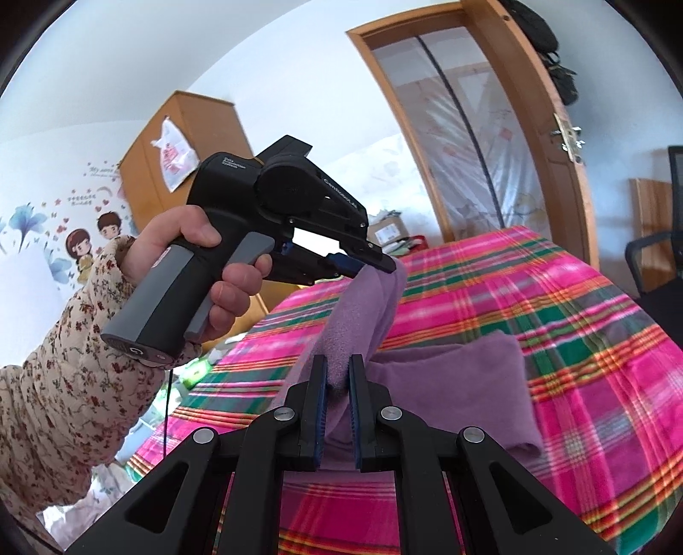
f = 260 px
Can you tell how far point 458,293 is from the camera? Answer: 40.7 cm.
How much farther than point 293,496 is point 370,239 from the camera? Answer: 128.4 cm.
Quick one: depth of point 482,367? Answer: 21.4 cm.
